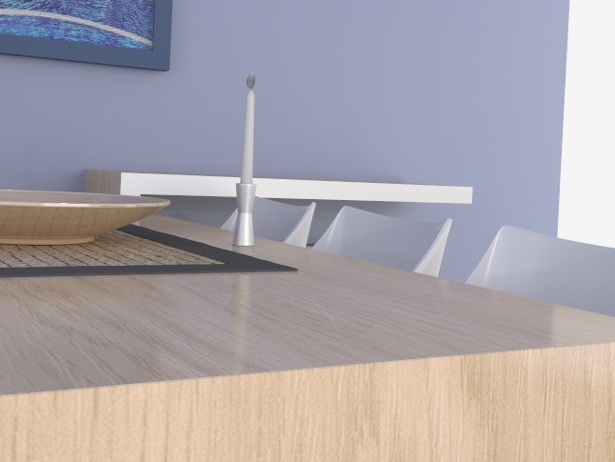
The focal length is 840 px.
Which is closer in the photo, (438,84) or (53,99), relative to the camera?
(53,99)

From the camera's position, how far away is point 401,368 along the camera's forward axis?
2.36ft

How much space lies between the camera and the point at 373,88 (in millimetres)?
3391

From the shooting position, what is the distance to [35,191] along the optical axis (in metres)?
1.83

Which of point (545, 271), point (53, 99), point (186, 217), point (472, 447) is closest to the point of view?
point (472, 447)

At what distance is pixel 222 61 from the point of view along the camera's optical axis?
10.1ft

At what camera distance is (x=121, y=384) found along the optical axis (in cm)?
61

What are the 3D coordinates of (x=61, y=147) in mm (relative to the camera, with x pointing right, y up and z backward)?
(-817, 281, -2860)

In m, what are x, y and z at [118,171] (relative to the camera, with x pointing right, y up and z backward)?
(-0.57, 0.18, -2.59)

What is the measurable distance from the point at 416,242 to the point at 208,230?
1.70 feet

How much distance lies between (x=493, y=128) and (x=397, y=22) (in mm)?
668

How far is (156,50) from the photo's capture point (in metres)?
2.90

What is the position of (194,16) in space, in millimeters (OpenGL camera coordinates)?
(-404, 769, -3026)

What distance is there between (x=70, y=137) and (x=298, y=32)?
0.94 m

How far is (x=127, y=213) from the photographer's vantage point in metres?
1.49

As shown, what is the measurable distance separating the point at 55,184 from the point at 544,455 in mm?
2346

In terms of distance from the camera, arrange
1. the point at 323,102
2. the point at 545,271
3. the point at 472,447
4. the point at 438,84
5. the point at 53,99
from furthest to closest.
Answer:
the point at 438,84 → the point at 323,102 → the point at 53,99 → the point at 545,271 → the point at 472,447

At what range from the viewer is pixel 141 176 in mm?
2522

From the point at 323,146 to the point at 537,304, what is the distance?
229 centimetres

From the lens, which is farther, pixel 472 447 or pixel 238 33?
pixel 238 33

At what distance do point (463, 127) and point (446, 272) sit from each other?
64 cm

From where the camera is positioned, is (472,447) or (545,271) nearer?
(472,447)

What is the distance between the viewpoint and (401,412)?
72cm
